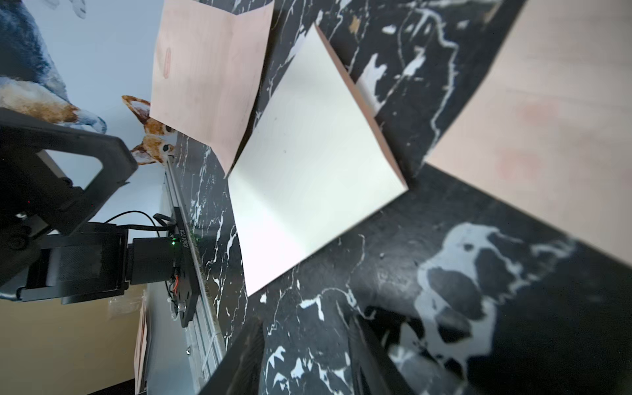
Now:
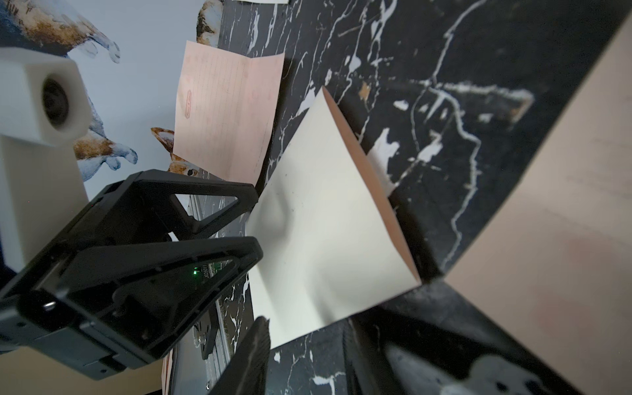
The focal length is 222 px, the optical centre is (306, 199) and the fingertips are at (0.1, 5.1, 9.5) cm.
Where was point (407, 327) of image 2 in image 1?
[390, 227]
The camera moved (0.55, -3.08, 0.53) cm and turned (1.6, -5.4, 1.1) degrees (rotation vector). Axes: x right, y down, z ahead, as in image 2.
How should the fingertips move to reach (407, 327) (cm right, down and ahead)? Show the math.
Match in image 1: (390, 227)
Lens distortion: small
Without the rotation = (390, 227) rotated by (-1.6, 5.4, -1.1) degrees = (416, 233)
Shift in y = 233 - 327 = -94 px
Pixels from centre = 233 - 199 = 34 px
Depth = (focal length * move down - pixels from centre * move ahead) / shift = (222 * (-3.08) - 34 * 0.53) / (-94) = (-683.76 - 18.02) / (-94) = -701.78 / (-94) = 7.5 cm
Right of the camera: about 3.4 cm
Down from the camera: about 4.0 cm
From the fingertips = (right, down, depth) - fingertips = (3.4, 4.0, 7.5) - (0.1, 5.1, 9.5) = (3.3, -1.1, -2.0) cm
Would the fingertips close on that exact spot? no
